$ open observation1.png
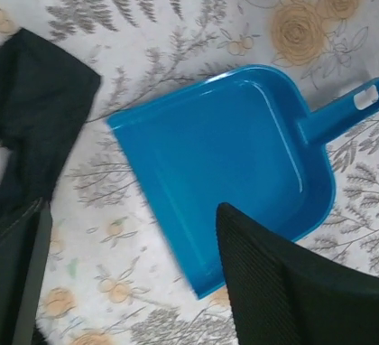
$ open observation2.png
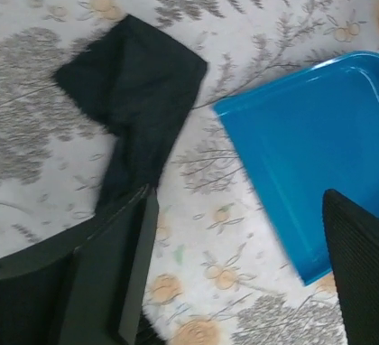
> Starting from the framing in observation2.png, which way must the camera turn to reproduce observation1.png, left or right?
right
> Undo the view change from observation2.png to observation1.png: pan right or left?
left
